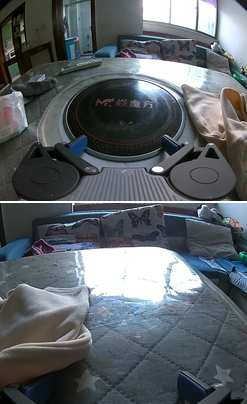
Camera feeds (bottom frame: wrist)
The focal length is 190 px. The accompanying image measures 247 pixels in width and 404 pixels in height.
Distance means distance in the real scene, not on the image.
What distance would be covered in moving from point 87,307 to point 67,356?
3.65 inches

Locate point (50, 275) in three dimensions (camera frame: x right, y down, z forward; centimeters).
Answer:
(-14.6, -5.9, 35.6)

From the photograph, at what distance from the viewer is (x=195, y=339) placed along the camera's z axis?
200 millimetres

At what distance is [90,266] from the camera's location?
1.289 ft

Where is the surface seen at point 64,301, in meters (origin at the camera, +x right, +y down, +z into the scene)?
(-0.070, -0.003, 0.218)

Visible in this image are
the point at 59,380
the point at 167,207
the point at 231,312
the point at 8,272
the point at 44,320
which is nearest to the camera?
the point at 59,380

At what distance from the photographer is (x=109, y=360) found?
0.567ft

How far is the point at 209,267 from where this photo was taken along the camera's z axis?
1444 mm

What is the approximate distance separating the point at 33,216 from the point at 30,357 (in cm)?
203.3

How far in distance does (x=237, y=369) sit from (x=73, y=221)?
186.4 cm

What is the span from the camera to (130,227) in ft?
5.511

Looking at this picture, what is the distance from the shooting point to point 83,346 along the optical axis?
15.5cm

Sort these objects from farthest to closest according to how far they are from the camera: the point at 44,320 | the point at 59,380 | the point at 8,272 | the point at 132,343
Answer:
the point at 8,272, the point at 132,343, the point at 44,320, the point at 59,380

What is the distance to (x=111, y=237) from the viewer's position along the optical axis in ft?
5.540

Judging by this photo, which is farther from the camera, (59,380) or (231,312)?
(231,312)

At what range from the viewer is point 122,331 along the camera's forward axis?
21.1cm

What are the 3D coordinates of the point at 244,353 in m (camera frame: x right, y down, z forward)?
(0.142, 0.053, 0.180)

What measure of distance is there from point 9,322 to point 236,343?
25.6cm

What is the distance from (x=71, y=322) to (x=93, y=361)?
4.4 cm

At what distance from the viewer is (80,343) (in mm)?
155

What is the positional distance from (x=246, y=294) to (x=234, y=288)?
165 millimetres

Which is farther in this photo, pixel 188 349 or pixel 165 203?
pixel 165 203

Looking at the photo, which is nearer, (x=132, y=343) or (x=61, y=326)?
(x=61, y=326)
